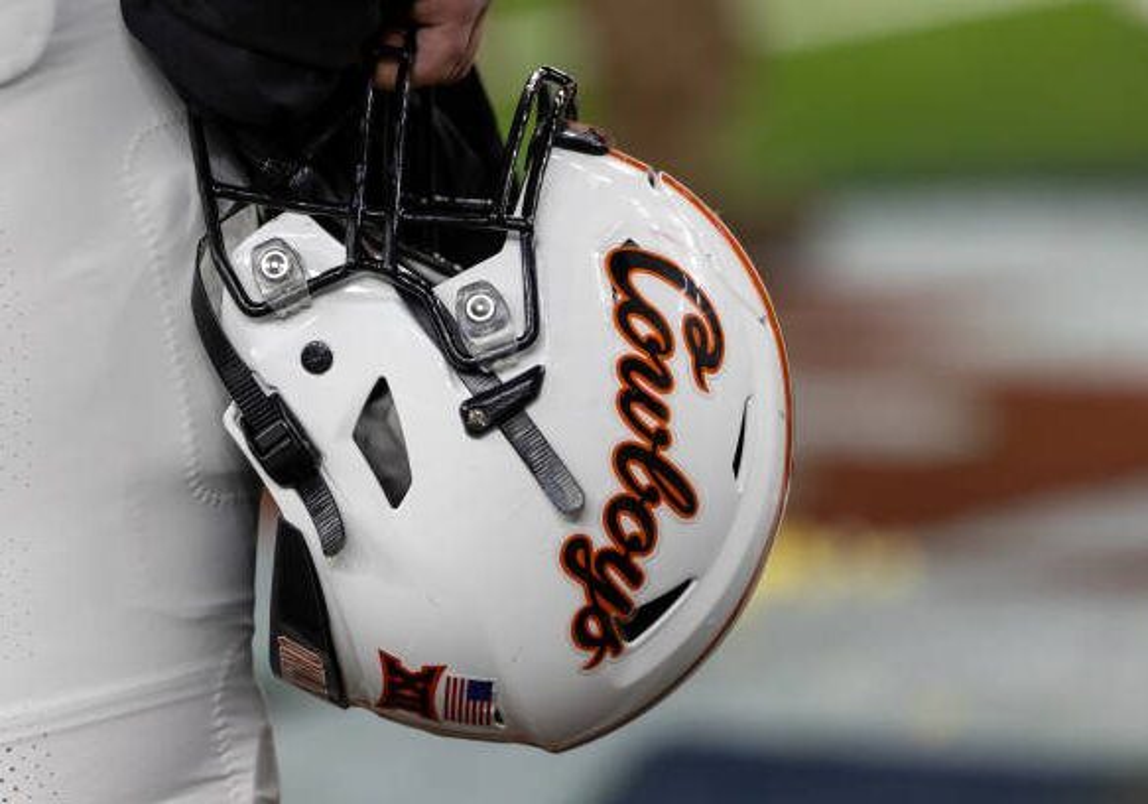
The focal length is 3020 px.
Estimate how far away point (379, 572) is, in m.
1.45
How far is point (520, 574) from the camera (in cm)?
145.0
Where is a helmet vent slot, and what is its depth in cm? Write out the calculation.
Location: (384, 444)
Edges: (375, 385), (396, 507)
Span in the image = √((396 − 375)² + (507 − 385)²) = 124 px
Real span ≈ 6.0 cm
Depth = focal length × real span / span in the image = 3020 × 6.0 / 124 = 146.1 cm
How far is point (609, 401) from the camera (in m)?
1.45
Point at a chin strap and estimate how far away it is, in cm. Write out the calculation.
Location: (270, 424)
Edges: (195, 263), (341, 546)
Span in the image = √((341 − 195)² + (546 − 263)²) = 318 px
Real span ≈ 15.2 cm
Depth = focal length × real span / span in the image = 3020 × 15.2 / 318 = 144.4 cm
